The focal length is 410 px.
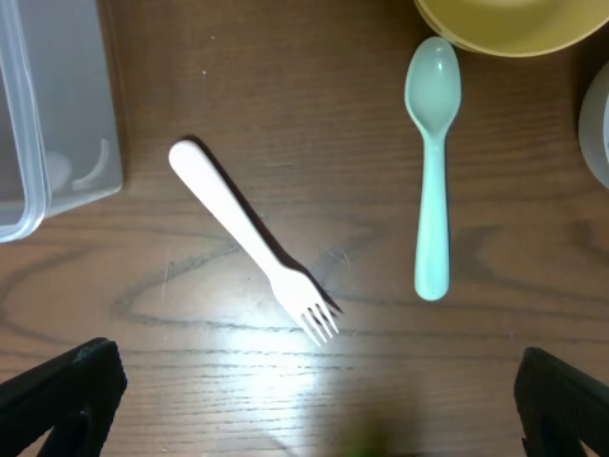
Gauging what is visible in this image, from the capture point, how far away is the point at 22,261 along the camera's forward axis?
11.45 inches

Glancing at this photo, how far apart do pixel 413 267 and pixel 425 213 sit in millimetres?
38

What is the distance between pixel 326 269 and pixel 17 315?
225 millimetres

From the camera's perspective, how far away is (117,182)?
0.27 metres

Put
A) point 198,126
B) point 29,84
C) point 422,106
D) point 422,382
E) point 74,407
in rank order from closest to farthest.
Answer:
point 74,407
point 29,84
point 422,106
point 198,126
point 422,382

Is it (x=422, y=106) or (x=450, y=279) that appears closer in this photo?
(x=422, y=106)

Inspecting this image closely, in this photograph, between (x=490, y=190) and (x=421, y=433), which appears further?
(x=421, y=433)

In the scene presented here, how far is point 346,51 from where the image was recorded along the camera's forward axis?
249 mm

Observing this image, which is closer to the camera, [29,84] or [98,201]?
[29,84]

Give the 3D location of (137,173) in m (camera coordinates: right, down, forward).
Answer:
(-0.109, -0.036, 0.273)

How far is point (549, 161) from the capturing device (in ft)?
0.83

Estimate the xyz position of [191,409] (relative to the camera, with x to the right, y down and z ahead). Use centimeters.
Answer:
(-8.3, 13.3, 30.4)

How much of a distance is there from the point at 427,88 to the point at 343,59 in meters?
0.05

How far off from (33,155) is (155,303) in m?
0.14

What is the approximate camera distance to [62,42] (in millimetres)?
217

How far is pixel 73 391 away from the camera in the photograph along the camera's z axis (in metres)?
0.08

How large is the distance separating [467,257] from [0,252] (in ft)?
1.05

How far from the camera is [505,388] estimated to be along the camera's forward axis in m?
0.28

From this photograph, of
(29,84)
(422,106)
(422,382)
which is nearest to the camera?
(29,84)

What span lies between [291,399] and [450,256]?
0.494ft

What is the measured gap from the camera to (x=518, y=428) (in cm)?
28.8

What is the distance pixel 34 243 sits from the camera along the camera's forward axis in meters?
0.29

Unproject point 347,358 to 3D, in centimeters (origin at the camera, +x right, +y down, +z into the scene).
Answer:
(3.0, 9.0, 28.8)
